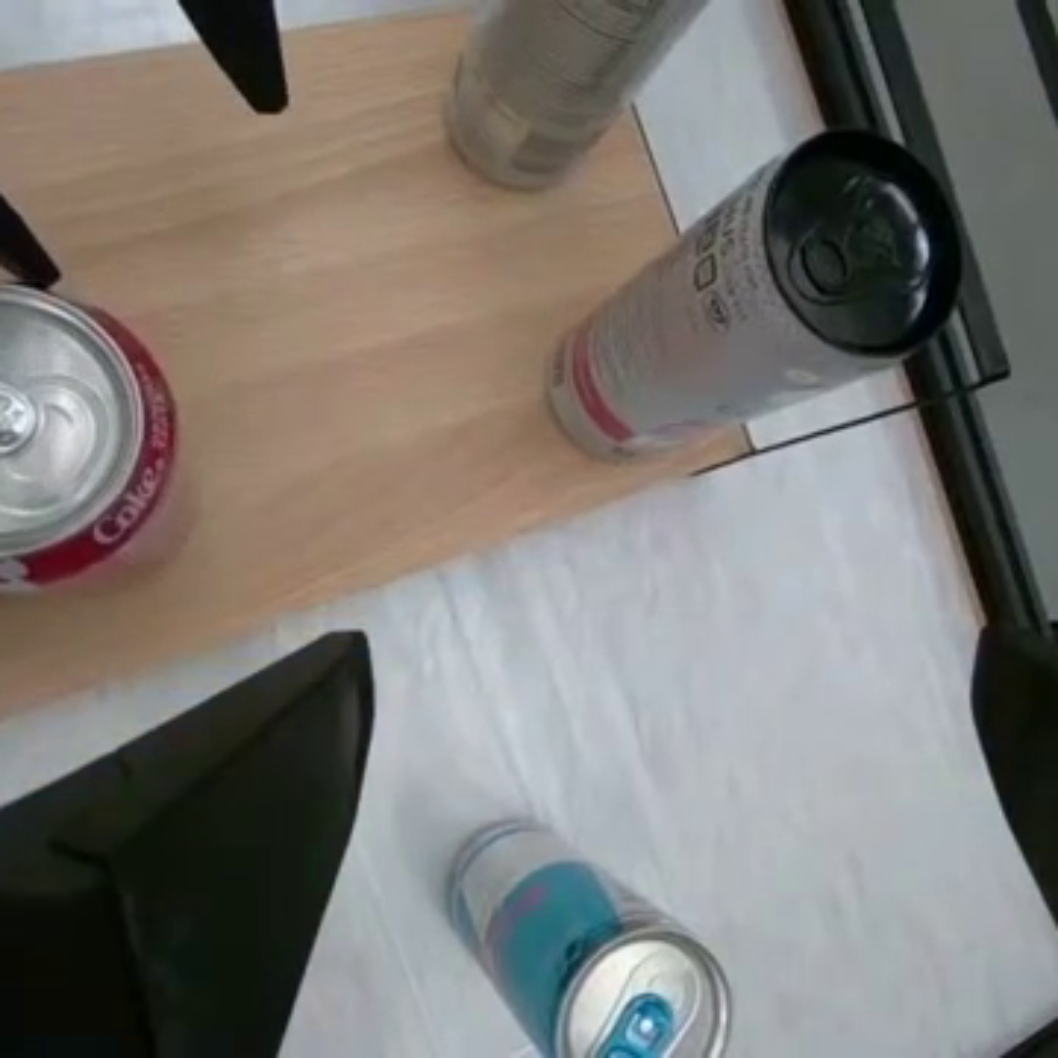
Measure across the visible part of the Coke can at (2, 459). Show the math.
Actual size ≈ 6.0 cm
Endpoints: (2, 286), (2, 589)
Size in the image = 589 - 286 = 303 px
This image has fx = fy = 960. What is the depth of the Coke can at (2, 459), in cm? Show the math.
Depth = focal length · actual size / size in the image = 960 · 6.0 / 303 = 19.0 cm
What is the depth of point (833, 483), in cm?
44.8
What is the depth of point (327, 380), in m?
0.327
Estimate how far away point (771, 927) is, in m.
0.415
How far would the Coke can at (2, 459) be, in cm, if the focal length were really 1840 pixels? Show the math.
Depth = focal length · actual size / size in the image = 1840 · 6.0 / 303 = 36.4 cm
